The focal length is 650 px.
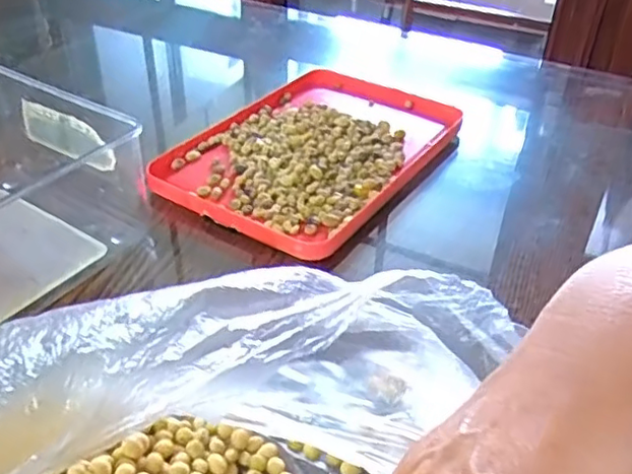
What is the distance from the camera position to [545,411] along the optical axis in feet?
0.544

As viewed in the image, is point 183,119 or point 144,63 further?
point 183,119

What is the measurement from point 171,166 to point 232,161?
4.1 centimetres

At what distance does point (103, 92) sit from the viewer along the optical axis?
177.6cm

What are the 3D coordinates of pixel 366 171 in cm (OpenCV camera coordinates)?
(3.2, -4.2, 41.4)

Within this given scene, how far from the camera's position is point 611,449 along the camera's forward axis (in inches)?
6.01

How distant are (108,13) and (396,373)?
1.569 meters

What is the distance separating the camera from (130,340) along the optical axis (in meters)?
0.161

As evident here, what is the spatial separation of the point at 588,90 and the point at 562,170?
14.5 centimetres

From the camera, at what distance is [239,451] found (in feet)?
0.828

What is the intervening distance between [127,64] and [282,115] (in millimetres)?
1329

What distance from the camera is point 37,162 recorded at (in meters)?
0.414

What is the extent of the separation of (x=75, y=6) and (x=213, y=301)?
1.644m

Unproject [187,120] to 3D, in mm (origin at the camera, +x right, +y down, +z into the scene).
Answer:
(-499, -454, 2518)

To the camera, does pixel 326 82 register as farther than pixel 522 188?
Yes

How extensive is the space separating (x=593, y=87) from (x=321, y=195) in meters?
0.297

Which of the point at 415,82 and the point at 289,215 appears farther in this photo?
the point at 415,82

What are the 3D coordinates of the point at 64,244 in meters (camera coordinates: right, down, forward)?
(-0.139, 0.004, 0.359)

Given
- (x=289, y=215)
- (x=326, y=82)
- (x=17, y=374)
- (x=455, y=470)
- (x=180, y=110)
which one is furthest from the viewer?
(x=180, y=110)

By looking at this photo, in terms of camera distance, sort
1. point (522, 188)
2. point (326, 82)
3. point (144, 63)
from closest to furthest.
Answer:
point (522, 188) → point (326, 82) → point (144, 63)

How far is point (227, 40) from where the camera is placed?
1499mm

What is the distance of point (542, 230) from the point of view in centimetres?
38.6

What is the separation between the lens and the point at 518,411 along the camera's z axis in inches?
6.84
